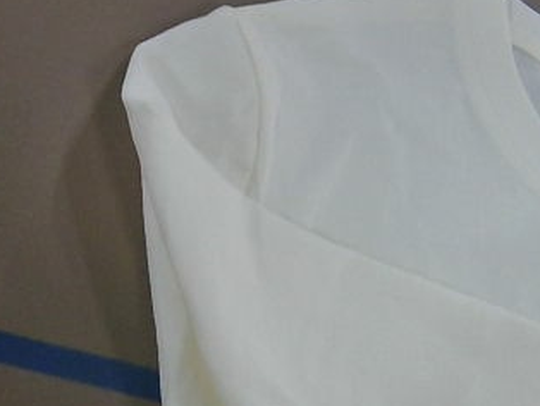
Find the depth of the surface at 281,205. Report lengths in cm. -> Approximately 30.9 centimeters
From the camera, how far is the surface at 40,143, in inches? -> Approximately 11.3 inches
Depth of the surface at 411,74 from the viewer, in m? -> Approximately 0.347 meters
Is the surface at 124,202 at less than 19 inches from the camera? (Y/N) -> Y
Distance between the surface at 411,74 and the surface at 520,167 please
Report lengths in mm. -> Approximately 61 millimeters
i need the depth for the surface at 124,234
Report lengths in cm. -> Approximately 28.7 centimeters
